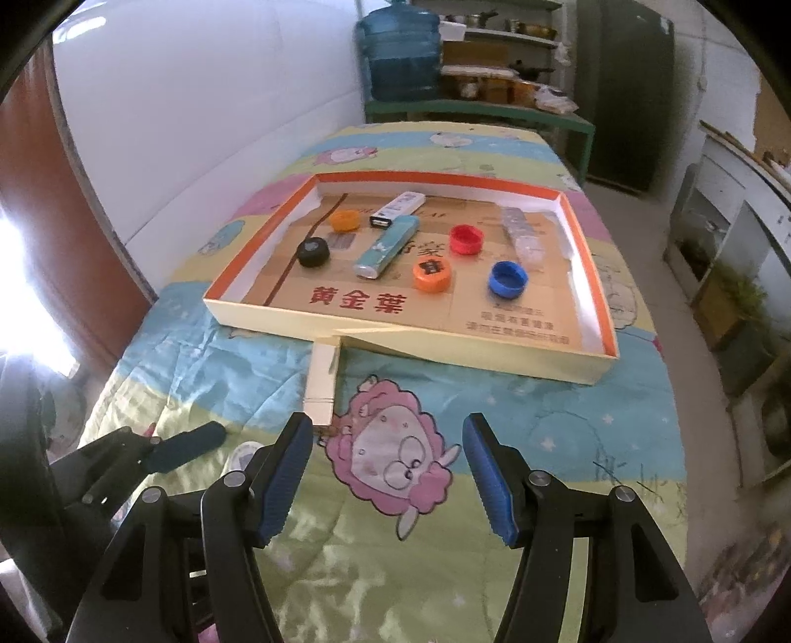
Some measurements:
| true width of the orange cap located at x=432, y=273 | 29 mm. |
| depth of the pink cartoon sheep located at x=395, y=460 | 159 mm. |
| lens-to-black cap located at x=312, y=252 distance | 254 mm. |
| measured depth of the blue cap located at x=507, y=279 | 224 mm. |
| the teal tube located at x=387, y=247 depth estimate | 246 mm. |
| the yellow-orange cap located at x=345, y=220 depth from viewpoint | 278 mm. |
